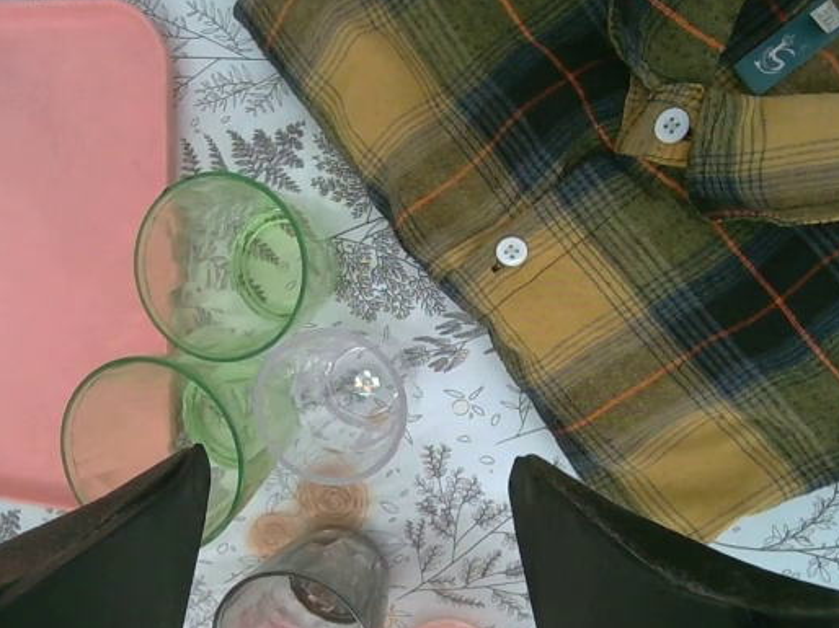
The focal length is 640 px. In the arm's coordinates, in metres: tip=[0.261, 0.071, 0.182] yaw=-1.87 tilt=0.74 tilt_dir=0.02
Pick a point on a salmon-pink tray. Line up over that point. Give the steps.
Salmon-pink tray: pixel (5, 126)
Spot straight below the gripper: (459, 367)
Offset right in the picture ≈ -0.246 m
Offset up in the picture ≈ 0.122 m
Picture right, in the arm's axes = (cos(yaw), sin(yaw)) = (cos(-1.87), sin(-1.87)) = (-0.295, -0.956)
Picture up, in the arm's axes = (-sin(yaw), cos(yaw)) = (0.956, -0.295)
Move = offset right × picture right + offset up × picture up = -0.246 × (-0.295, -0.956) + 0.122 × (0.956, -0.295) = (0.189, 0.199) m
Target = tip + move = (0.261, 0.071) + (0.189, 0.199) = (0.450, 0.270) m
Distance to move = √(0.189² + 0.199²) = 0.274 m
Already lined up (within 0.02 m)? 0.274 ≥ 0.02, so no
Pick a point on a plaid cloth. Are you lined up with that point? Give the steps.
Plaid cloth: pixel (691, 338)
Spot straight below the gripper: (459, 367)
Offset right in the picture ≈ 0.096 m
Offset up in the picture ≈ 0.020 m
Picture right, in the arm's axes = (cos(yaw), sin(yaw)) = (cos(-1.87), sin(-1.87)) = (-0.295, -0.956)
Picture up, in the arm's axes = (-sin(yaw), cos(yaw)) = (0.956, -0.295)
Move = offset right × picture right + offset up × picture up = 0.096 × (-0.295, -0.956) + 0.020 × (0.956, -0.295) = (-0.009, -0.098) m
Target = tip + move = (0.261, 0.071) + (-0.009, -0.098) = (0.252, -0.027) m
Distance to move = √((-0.009)² + (-0.098)²) = 0.098 m
Lined up (within 0.02 m)? 0.098 ≥ 0.02, so no
